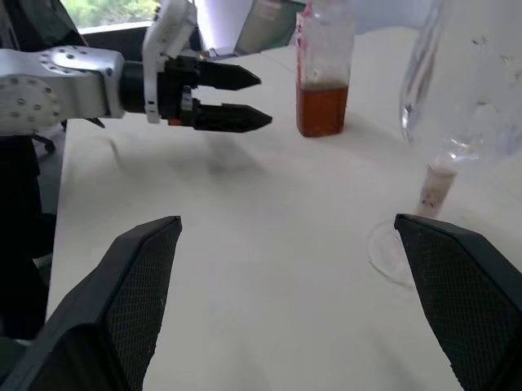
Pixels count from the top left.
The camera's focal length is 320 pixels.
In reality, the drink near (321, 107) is 5.6 centimeters wide.
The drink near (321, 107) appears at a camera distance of 37.6 centimeters.
